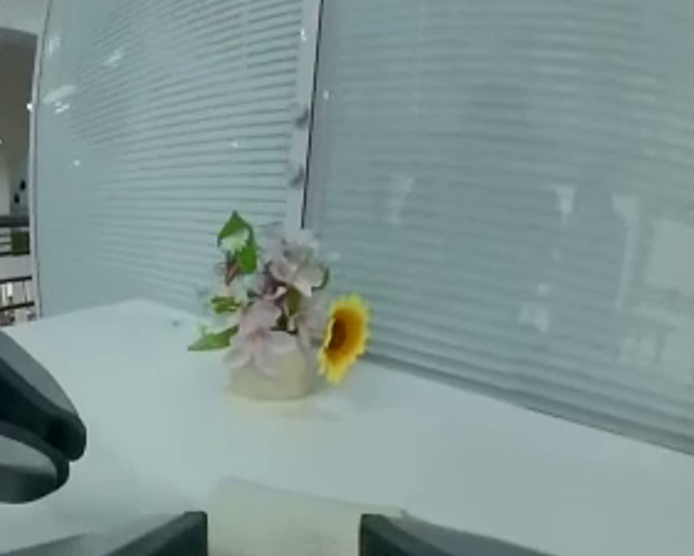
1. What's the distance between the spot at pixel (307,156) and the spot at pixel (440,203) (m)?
0.23 m
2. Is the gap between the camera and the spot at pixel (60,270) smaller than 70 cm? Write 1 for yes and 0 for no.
0
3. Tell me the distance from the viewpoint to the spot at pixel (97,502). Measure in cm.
21 cm
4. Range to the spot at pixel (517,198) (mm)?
491 mm
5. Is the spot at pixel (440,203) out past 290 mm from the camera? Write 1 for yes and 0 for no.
1
